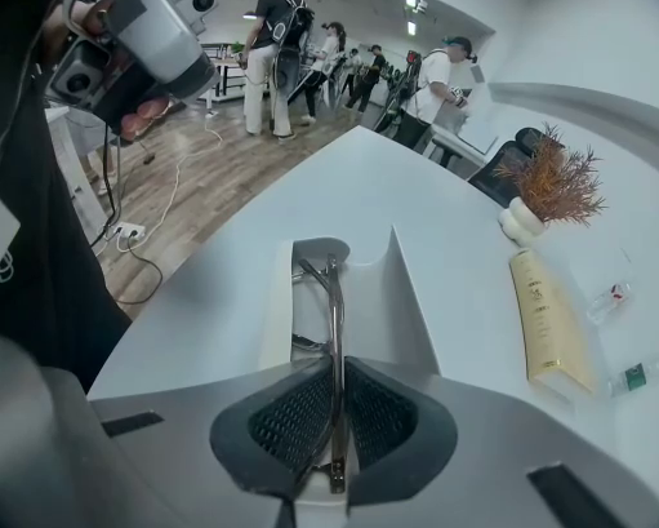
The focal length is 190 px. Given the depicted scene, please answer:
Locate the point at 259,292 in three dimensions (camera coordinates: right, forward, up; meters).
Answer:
(-0.051, 0.140, -0.021)

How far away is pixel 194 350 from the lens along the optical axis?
103 mm

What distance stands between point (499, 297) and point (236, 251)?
320 mm

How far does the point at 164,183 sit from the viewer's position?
1158mm

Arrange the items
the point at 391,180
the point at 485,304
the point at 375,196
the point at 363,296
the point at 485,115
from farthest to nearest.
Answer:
1. the point at 485,115
2. the point at 391,180
3. the point at 375,196
4. the point at 485,304
5. the point at 363,296

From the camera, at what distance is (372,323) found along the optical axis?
5.52 inches

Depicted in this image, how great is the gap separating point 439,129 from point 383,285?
1.858 meters

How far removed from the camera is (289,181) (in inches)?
9.19

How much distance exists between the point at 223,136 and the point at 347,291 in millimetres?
2372

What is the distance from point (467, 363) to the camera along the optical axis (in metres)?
0.144

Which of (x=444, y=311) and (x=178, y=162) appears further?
(x=178, y=162)

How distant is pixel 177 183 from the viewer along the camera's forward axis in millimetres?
1192

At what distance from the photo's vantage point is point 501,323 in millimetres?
184

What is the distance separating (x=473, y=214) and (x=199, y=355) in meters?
0.488

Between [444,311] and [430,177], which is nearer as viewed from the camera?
[444,311]

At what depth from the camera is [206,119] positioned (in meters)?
1.897

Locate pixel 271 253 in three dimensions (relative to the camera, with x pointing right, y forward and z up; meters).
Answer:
(-0.049, 0.163, 0.009)

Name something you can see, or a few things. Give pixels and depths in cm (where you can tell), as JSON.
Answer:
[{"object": "white vase", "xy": [521, 222]}, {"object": "case", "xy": [368, 288], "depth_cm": 16.0}, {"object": "white table", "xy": [445, 211], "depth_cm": 31.1}, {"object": "long tan box", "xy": [550, 325]}]
